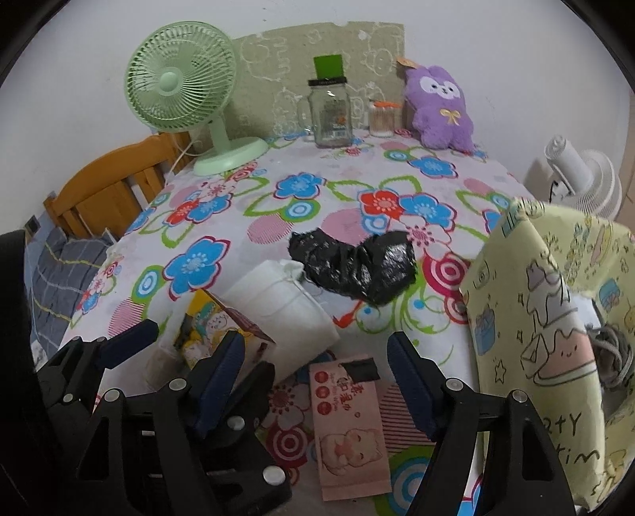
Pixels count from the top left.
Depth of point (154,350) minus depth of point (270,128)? Roughly -35.8 centimeters
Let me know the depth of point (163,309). Roughly 21.0 centimeters
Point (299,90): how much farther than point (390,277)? Roughly 28.5 centimeters
